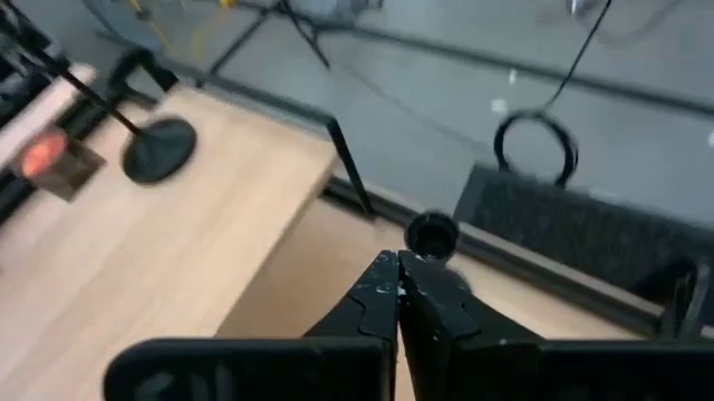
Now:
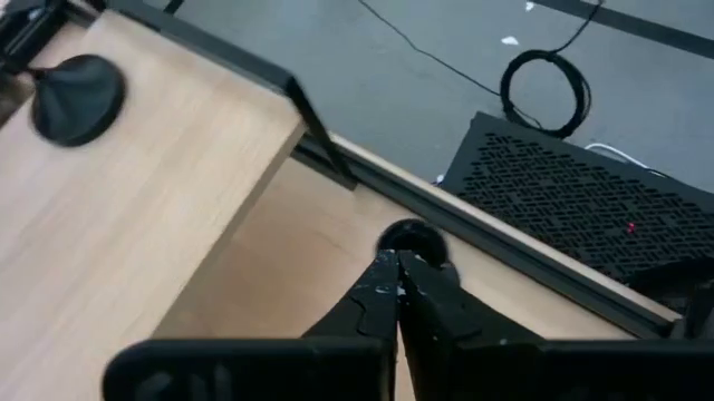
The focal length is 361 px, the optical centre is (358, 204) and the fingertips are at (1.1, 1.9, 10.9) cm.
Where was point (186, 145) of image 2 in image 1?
[245, 179]
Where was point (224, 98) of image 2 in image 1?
[275, 142]
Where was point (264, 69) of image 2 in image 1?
[311, 115]
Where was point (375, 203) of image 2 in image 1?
[392, 232]
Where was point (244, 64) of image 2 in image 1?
[296, 113]
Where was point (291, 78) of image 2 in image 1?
[333, 120]
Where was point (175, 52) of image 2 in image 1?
[237, 112]
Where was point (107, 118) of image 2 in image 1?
[179, 163]
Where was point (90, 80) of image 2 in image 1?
[171, 136]
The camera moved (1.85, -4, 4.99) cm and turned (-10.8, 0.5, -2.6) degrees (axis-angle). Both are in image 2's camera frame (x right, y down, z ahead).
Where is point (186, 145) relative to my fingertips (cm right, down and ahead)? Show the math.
Match in image 1: (245, 179)
Lens distortion: small
Without the rotation = (245, 179) rotated by (10.8, -0.5, 2.6) degrees = (241, 103)
Parallax in x = 241 - 186 = 55 px
Pixels from centre = 241 - 358 = -117 px
Depth = (focal length * move right - pixels from centre * move ahead) / parallax = (361 * 1.85 - (-117) * 4.99) / 55 = (667.85 - (-583.83)) / 55 = 1251.68 / 55 = 22.8 cm
Right of the camera = (x - centre x) * depth / focal length = (186 - 358) * 22.8 / 361 = -10.9 cm
Down from the camera = (y - centre y) * depth / focal length = (145 - 204) * 22.8 / 361 = -3.7 cm
From the fingertips = (right, down, depth) - fingertips = (-10.9, -3.7, 22.8) - (1.1, 1.9, 10.9) = (-12.0, -5.6, 11.9) cm
Is that point where the fingertips would close? no
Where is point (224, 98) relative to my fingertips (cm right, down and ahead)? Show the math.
Match in image 1: (275, 142)
Lens distortion: small
Without the rotation = (275, 142) rotated by (10.8, -0.5, 2.6) degrees = (272, 64)
Parallax in x = 272 - 224 = 48 px
Pixels from centre = 272 - 358 = -86 px
Depth = (focal length * move right - pixels from centre * move ahead) / parallax = (361 * 1.85 - (-86) * 4.99) / 48 = (667.85 - (-429.14)) / 48 = 1096.99 / 48 = 22.9 cm
Right of the camera = (x - centre x) * depth / focal length = (224 - 358) * 22.9 / 361 = -8.5 cm
Down from the camera = (y - centre y) * depth / focal length = (98 - 204) * 22.9 / 361 = -6.7 cm
From the fingertips = (right, down, depth) - fingertips = (-8.5, -6.7, 22.9) - (1.1, 1.9, 10.9) = (-9.6, -8.6, 12.0) cm
Is that point where the fingertips would close? no
